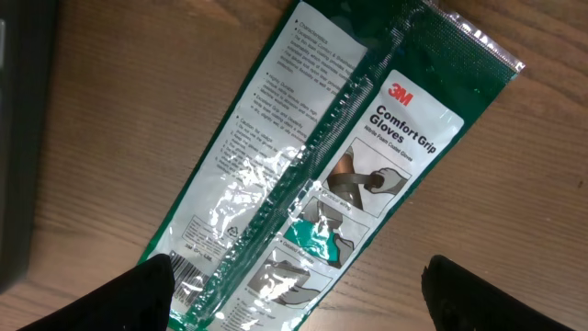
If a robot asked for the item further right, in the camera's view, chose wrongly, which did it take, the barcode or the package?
The barcode.
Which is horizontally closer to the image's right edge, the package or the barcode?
The package.
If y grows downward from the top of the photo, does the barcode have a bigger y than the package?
Yes.
